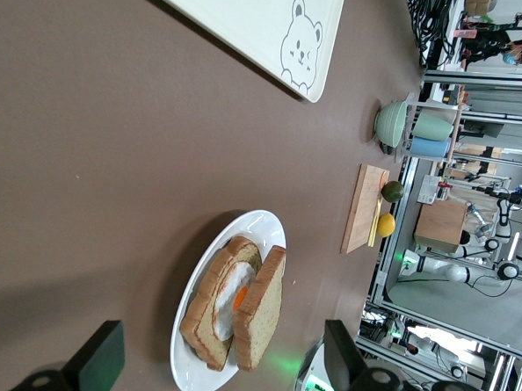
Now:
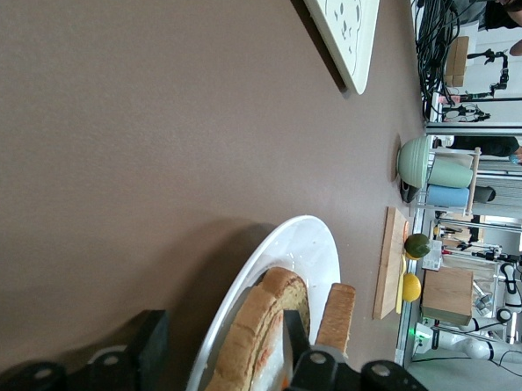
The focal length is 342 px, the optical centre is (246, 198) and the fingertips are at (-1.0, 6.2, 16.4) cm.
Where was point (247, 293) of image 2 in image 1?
[217, 252]
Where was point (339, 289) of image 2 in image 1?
[275, 249]
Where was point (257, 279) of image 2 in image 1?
[225, 244]
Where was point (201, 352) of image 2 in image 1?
[188, 285]
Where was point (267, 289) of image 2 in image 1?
[229, 251]
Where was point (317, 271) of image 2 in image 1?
[268, 236]
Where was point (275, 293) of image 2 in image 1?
[233, 253]
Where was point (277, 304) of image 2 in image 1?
[233, 259]
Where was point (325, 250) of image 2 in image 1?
[272, 223]
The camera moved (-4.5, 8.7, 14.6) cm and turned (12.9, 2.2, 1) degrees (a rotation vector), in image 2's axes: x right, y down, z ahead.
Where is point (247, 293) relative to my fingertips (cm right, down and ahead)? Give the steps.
In image 1: (217, 252)
Lens distortion: small
Without the rotation = (217, 252) rotated by (-12.9, -2.2, -1) degrees = (203, 336)
Parallax in x = 203 − 247 = -44 px
Pixels from centre = 203 − 246 = -43 px
Depth = (focal length × move right − pixels from centre × move ahead) ÷ parallax = (342 × (-4.5) − (-43) × 14.6) ÷ (-44) = (-1539 − (-627.8)) ÷ (-44) = -911.2 ÷ (-44) = 20.7 cm
Right of the camera = (x − centre x) × depth ÷ focal length = (247 − 246) × 20.7 ÷ 342 = 0.1 cm
Down from the camera = (y − centre y) × depth ÷ focal length = (293 − 198) × 20.7 ÷ 342 = 5.8 cm
From the fingertips = (right, down, depth) − fingertips = (0.1, 5.8, 20.7) − (-1.0, 6.2, 16.4) = (1.1, -0.4, 4.3) cm
Would closing now pinch that exact spot? no
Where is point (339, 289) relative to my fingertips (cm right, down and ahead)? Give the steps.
In image 1: (275, 249)
Lens distortion: small
Without the rotation = (275, 249) rotated by (-12.9, -2.2, -1) degrees = (265, 331)
Parallax in x = 265 − 339 = -74 px
Pixels from centre = 265 − 246 = 19 px
Depth = (focal length × move right − pixels from centre × move ahead) ÷ parallax = (342 × (-4.5) − 19 × 14.6) ÷ (-74) = (-1539 − 277.4) ÷ (-74) = -1816.4 ÷ (-74) = 24.5 cm
Right of the camera = (x − centre x) × depth ÷ focal length = (339 − 246) × 24.5 ÷ 342 = 6.7 cm
Down from the camera = (y − centre y) × depth ÷ focal length = (289 − 198) × 24.5 ÷ 342 = 6.5 cm
From the fingertips = (right, down, depth) − fingertips = (6.7, 6.5, 24.5) − (-1.0, 6.2, 16.4) = (7.7, 0.3, 8.1) cm
Would closing now pinch that exact spot? no
